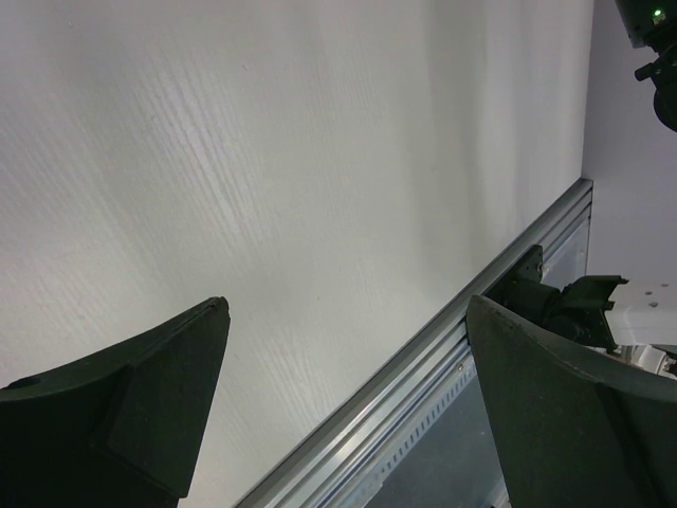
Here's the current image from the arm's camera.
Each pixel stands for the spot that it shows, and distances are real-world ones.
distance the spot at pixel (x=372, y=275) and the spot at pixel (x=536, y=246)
0.352 metres.
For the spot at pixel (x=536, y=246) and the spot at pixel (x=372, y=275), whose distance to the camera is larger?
The spot at pixel (x=536, y=246).
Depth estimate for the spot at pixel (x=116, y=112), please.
0.216 metres.
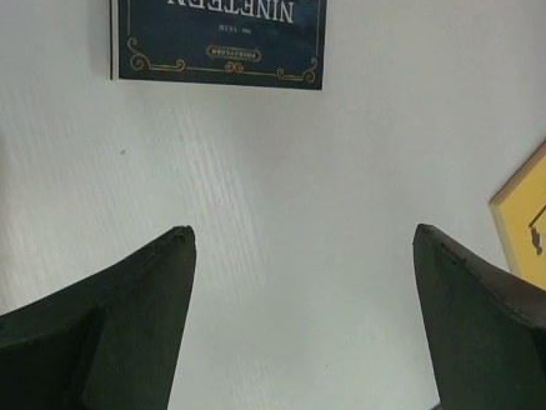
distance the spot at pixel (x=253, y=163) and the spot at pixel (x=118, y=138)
0.095 metres.
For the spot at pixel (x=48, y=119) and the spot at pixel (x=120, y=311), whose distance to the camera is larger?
The spot at pixel (x=48, y=119).
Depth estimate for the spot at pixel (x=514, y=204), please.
0.517 metres.
